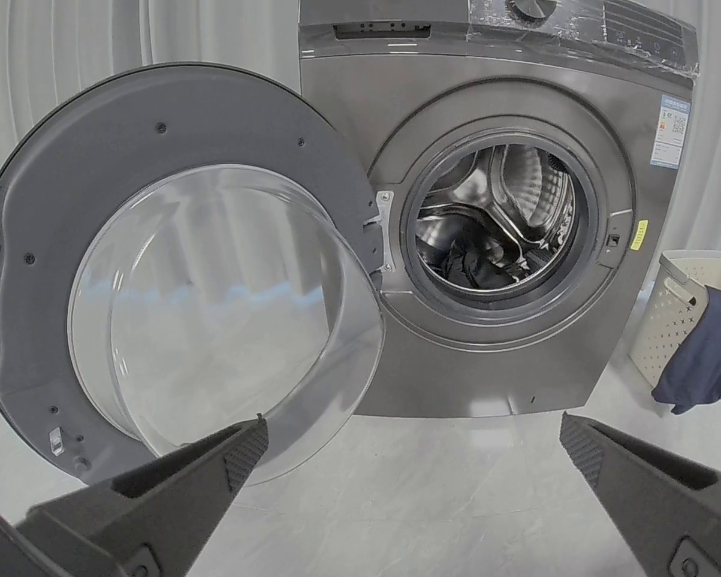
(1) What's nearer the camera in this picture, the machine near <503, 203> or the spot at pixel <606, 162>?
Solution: spot at pixel <606, 162>
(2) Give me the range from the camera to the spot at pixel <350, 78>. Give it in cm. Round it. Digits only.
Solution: 35
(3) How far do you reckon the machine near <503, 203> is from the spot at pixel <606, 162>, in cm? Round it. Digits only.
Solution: 33
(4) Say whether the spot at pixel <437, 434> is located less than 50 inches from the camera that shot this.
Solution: Yes.
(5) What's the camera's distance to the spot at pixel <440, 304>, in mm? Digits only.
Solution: 516
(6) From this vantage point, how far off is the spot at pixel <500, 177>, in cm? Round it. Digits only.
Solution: 63
